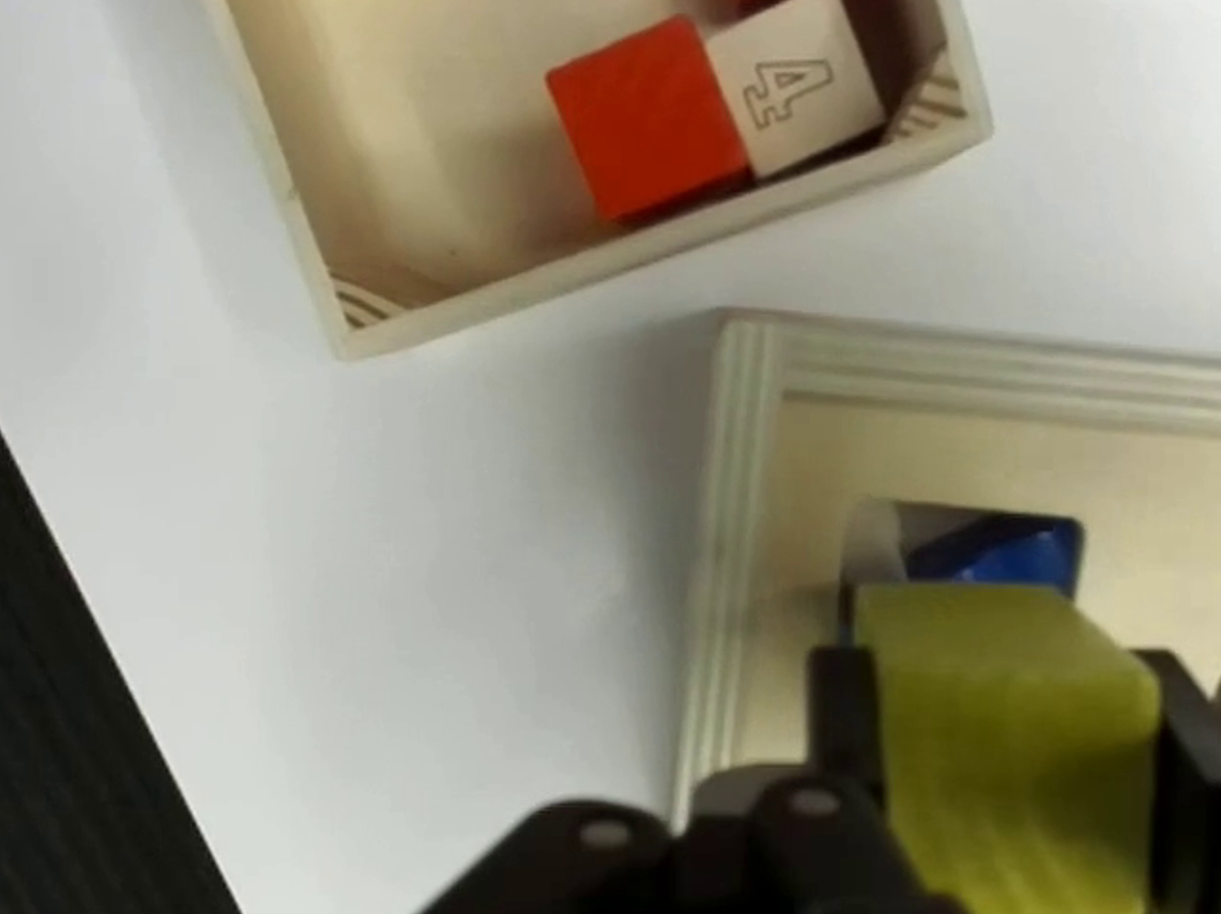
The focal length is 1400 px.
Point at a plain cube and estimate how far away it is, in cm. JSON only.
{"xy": [637, 94], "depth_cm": 25.6}
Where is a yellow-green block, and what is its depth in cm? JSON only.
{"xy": [1018, 703], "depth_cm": 14.6}
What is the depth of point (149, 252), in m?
0.323
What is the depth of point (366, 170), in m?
0.315
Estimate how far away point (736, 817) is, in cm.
13.3
